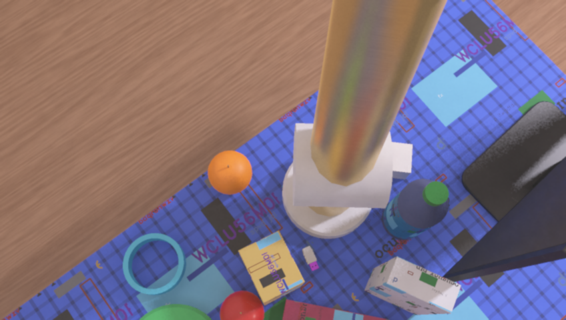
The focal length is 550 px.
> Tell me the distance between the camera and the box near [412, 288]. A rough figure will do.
Approximately 69 centimetres
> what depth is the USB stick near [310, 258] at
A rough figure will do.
Approximately 86 centimetres
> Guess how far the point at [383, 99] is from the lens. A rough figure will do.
Approximately 49 centimetres
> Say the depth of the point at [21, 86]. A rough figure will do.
Approximately 164 centimetres
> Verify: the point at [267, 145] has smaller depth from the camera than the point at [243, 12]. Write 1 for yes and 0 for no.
1
